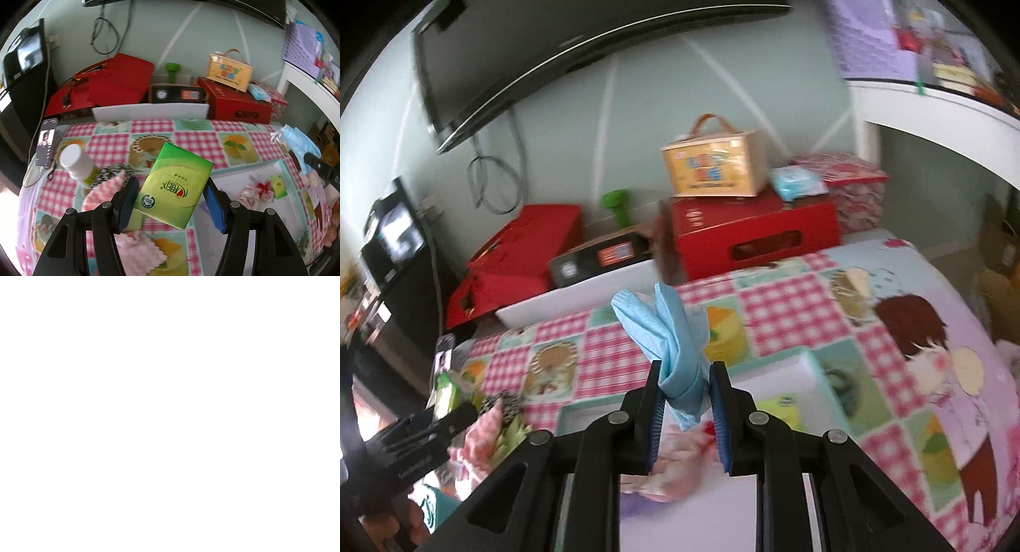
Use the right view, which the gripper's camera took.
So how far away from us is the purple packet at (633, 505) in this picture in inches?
7.0
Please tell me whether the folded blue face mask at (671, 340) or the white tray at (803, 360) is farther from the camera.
white tray
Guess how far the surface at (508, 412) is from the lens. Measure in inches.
11.3
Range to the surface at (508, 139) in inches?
19.7
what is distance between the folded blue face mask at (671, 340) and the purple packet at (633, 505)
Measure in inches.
7.0
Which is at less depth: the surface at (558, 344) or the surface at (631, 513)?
surface at (631, 513)
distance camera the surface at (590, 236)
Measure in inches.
28.1
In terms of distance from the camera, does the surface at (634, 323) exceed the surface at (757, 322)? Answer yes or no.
no
